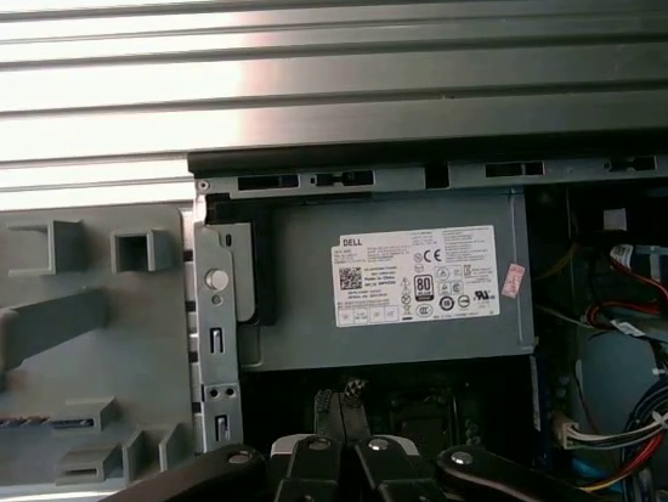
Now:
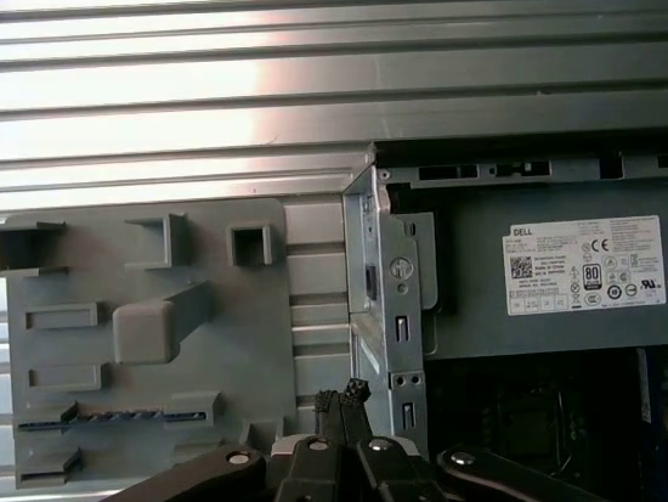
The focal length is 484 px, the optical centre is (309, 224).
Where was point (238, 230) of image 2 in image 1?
[124, 236]
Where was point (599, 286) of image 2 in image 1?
[431, 297]
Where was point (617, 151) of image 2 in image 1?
[444, 160]
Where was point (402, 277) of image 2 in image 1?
[217, 289]
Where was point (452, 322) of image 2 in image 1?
[278, 334]
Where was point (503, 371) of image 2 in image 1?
[397, 378]
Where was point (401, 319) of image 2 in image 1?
[216, 330]
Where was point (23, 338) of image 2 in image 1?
out of view
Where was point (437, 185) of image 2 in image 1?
[257, 195]
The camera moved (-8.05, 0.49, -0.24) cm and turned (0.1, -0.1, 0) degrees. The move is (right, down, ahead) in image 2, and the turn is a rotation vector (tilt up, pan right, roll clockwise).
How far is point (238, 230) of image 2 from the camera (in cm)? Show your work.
Same point in image 1: (124, 236)
Lens distortion: small
Without the rotation = (124, 236) rotated by (-0.1, 0.1, 0) degrees = (125, 237)
Disparity in x = 125 − 238 = -113 px
Pixels from centre = 125 − 309 = -184 px
Depth = (focal length × move right − pixels from centre × move ahead) / disparity = (484 × (-8.05) − (-184) × (-0.24)) / (-113) = (-3896.2 − 44.16) / (-113) = -3940.36 / (-113) = 34.9 cm
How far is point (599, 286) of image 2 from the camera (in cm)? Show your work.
Same point in image 1: (431, 297)
Lens distortion: small
Without the rotation = (431, 297) rotated by (-0.1, 0.1, 0) degrees = (432, 298)
Disparity in x = 432 − 599 = -167 px
Pixels from centre = 432 − 309 = 123 px
Depth = (focal length × move right − pixels from centre × move ahead) / disparity = (484 × (-8.05) − 123 × (-0.24)) / (-167) = (-3896.2 − (-29.52)) / (-167) = -3866.68 / (-167) = 23.2 cm
